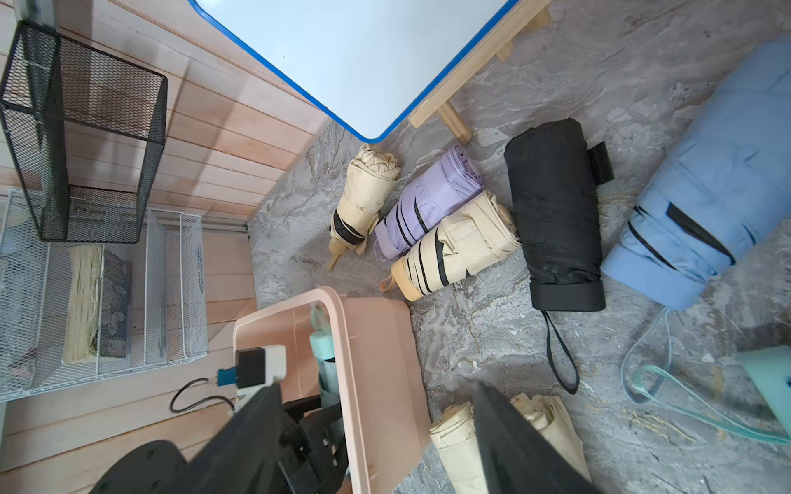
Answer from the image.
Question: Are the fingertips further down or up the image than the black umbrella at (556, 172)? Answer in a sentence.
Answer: In the image, the fingertips appear further down.

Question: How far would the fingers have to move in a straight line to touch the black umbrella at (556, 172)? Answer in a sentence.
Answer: The gap between the jaw tips and the black umbrella at (556, 172) is about 233 mm.

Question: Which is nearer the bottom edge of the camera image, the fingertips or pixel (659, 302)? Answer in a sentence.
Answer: The fingertips are nearer the bottom of the camera image than pixel (659, 302).

